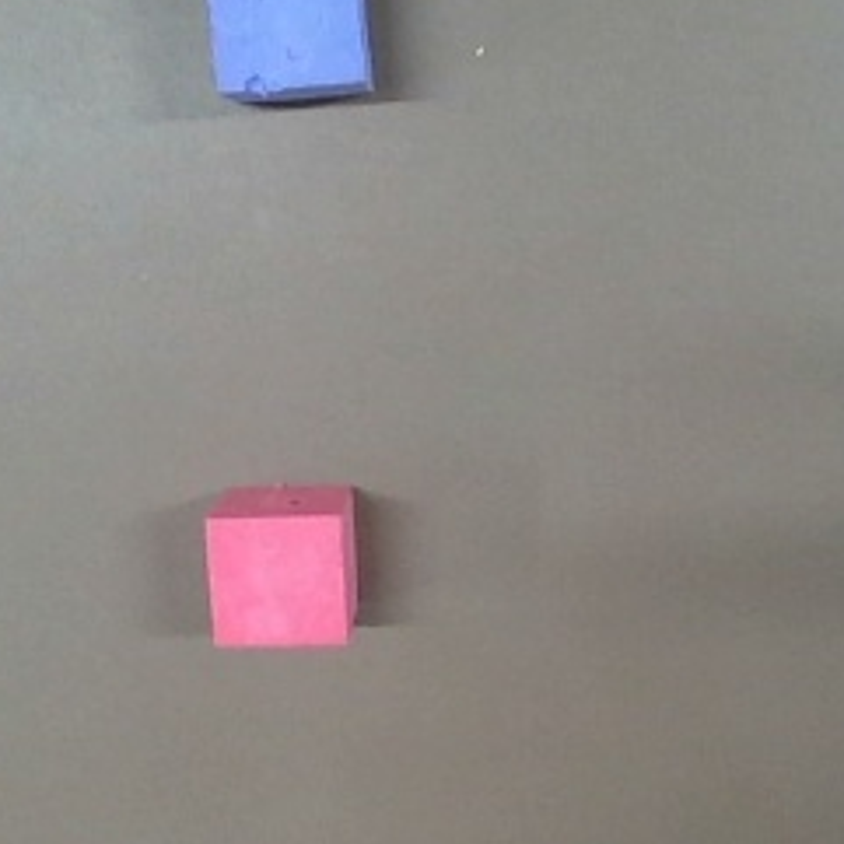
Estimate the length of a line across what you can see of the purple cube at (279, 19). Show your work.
True size ≈ 6.4 cm
Opposite edges: (210, 27), (367, 11)
Size in pixels = sqrt((367 - 210)^2 + (27 - 11)^2) = 158 px
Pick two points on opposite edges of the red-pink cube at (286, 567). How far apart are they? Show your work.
True size ≈ 6.5 cm
Opposite edges: (208, 567), (355, 567)
Size in pixels = 355 - 208 = 147 px
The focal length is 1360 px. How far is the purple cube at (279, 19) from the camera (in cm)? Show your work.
Depth = focal length * true size / size in pixels = 1360 * 6.4 / 158 = 55.1 cm
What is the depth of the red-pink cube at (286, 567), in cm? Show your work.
Depth = focal length * true size / size in pixels = 1360 * 6.5 / 147 = 60.1 cm
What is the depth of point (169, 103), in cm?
61.6
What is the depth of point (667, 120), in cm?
61.0
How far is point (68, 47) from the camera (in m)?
0.612
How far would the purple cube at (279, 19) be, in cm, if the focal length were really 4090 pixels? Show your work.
Depth = focal length * true size / size in pixels = 4090 * 6.4 / 158 = 165.7 cm
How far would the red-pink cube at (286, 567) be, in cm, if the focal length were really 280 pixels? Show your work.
Depth = focal length * true size / size in pixels = 280 * 6.5 / 147 = 12.4 cm
